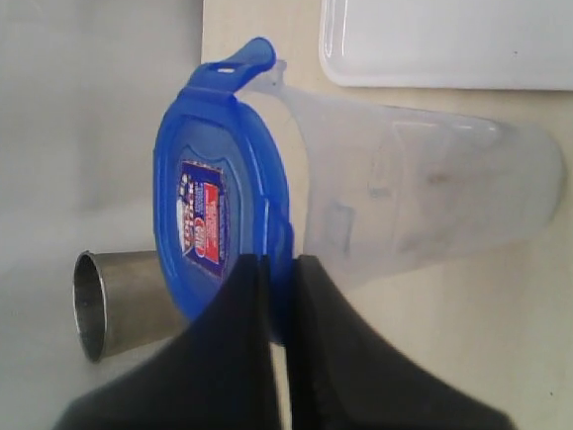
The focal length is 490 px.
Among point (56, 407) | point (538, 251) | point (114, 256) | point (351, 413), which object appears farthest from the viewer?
point (56, 407)

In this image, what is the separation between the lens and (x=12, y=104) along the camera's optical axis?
1.431 ft

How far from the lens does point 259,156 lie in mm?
123

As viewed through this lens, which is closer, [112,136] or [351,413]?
[351,413]

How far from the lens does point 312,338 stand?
8.3cm

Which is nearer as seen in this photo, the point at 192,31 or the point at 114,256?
the point at 114,256

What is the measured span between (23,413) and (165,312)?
0.21 meters

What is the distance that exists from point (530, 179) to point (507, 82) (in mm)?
60

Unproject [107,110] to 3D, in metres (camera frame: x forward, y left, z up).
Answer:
(0.485, 0.180, 0.105)

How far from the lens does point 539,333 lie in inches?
10.05

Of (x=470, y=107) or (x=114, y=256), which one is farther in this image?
(x=114, y=256)

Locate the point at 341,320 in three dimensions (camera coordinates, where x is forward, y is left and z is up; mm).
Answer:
(88, -10, -19)

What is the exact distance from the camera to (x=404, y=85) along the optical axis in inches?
11.85

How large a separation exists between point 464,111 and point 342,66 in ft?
0.35

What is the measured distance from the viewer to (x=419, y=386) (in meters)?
0.07

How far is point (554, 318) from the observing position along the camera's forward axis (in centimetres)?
24.8

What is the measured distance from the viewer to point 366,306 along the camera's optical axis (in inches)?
13.89

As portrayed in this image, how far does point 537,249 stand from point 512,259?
1.5 centimetres

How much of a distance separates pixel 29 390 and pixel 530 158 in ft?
1.63

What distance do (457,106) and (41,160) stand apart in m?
0.38

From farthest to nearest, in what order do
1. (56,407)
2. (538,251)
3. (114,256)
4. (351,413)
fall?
(56,407) > (114,256) > (538,251) > (351,413)

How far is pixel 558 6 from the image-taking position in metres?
0.23

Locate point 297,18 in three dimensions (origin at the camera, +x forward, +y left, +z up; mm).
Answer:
(385, -9, 159)
